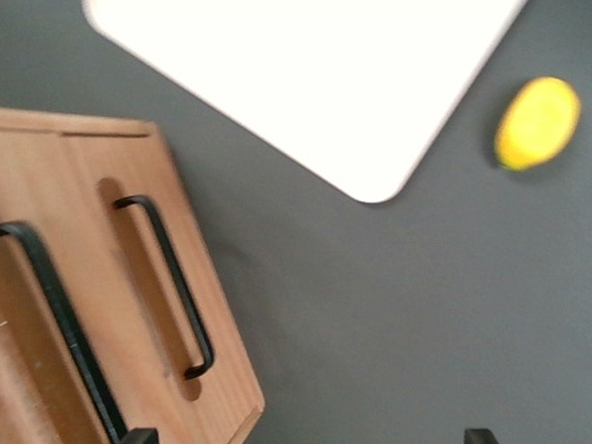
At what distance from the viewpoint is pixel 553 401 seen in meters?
0.502

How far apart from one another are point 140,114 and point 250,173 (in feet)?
0.449

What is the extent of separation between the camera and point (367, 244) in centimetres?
53.4

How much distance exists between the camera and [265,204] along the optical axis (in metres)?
0.558

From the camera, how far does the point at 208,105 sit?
1.831 ft

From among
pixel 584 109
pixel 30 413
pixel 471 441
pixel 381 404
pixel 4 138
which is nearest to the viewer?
pixel 471 441

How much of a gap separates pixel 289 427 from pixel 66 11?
52.0 cm

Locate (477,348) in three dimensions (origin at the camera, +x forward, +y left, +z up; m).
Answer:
(0.517, -0.189, -0.131)

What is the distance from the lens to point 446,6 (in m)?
0.480

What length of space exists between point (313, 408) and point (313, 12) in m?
0.420

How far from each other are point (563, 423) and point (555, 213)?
0.727 ft

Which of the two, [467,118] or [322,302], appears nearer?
[467,118]

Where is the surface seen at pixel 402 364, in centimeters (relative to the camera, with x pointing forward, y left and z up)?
(54.2, -11.4, -15.4)

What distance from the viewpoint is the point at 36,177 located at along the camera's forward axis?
0.377m

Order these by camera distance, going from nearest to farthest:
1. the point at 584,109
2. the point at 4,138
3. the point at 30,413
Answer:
the point at 30,413
the point at 4,138
the point at 584,109

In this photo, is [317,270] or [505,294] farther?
[317,270]

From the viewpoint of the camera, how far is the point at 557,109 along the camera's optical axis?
17.04 inches

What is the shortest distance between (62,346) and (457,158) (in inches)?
14.67

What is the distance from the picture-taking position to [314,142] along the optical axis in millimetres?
531

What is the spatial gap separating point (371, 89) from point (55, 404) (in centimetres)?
37.7

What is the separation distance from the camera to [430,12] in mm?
485

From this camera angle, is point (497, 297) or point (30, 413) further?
point (497, 297)

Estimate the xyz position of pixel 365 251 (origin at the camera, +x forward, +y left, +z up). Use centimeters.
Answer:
(53.5, -7.3, -3.1)
